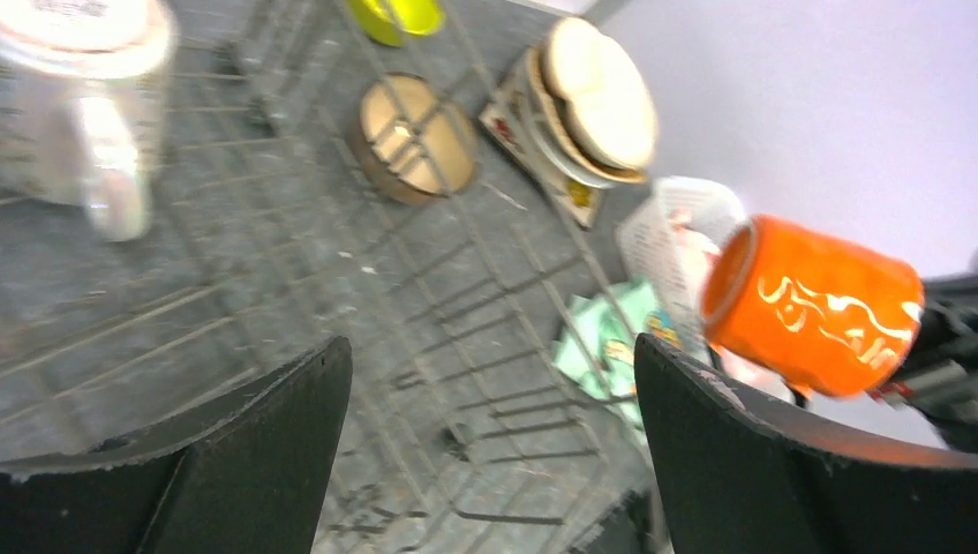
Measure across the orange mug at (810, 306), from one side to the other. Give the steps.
Actual size ≈ 8.4 cm
Edges: (784, 378), (837, 237)
Size in the image = sqrt((837 - 784)^2 + (378 - 237)^2) = 151 px
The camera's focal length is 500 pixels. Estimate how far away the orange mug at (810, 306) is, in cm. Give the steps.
Depth = focal length * actual size / size in the image = 500 * 8.4 / 151 = 27.8 cm
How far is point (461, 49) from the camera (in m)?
0.649
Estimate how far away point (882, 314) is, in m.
0.254
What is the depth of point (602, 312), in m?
0.614
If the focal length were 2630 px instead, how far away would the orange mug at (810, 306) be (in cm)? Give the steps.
Depth = focal length * actual size / size in the image = 2630 * 8.4 / 151 = 146.3 cm
